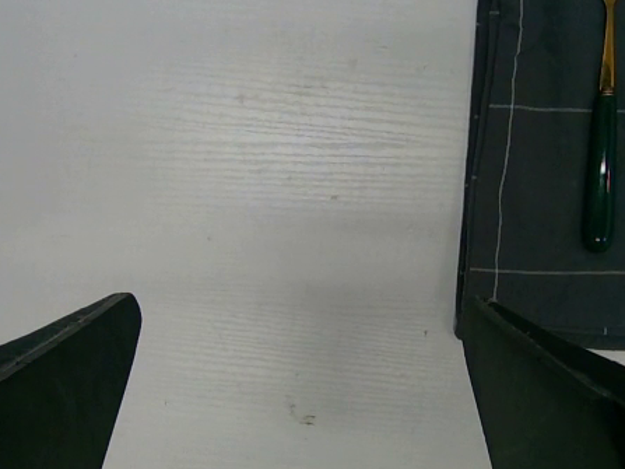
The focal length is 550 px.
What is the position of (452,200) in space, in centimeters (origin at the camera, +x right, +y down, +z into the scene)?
(7.8, -1.9, 30.3)

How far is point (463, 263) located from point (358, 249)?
0.192 feet

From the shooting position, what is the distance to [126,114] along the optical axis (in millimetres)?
311

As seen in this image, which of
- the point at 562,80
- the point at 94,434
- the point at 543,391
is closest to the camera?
the point at 543,391

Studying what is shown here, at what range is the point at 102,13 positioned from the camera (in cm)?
30.7

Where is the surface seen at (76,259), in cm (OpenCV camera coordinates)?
(-13.8, 1.5, 31.9)

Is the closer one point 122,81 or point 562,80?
point 562,80

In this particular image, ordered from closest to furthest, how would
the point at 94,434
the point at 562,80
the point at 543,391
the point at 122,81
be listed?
the point at 543,391, the point at 94,434, the point at 562,80, the point at 122,81

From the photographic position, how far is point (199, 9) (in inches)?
11.97

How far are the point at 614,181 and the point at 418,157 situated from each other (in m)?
0.11

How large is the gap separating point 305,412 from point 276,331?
51 mm

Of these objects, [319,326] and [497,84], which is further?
[319,326]

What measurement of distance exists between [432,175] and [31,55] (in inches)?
9.33

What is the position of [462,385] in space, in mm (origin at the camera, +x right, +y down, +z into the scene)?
(86, 87, 311)

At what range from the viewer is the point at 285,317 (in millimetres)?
314

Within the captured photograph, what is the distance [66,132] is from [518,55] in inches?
9.99

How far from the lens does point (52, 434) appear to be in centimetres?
10.3

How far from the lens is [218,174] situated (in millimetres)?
310

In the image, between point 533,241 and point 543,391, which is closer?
point 543,391

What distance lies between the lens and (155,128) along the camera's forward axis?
310 mm

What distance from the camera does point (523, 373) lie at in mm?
104

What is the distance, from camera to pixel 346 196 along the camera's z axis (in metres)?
0.31

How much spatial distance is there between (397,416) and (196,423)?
11.9 centimetres
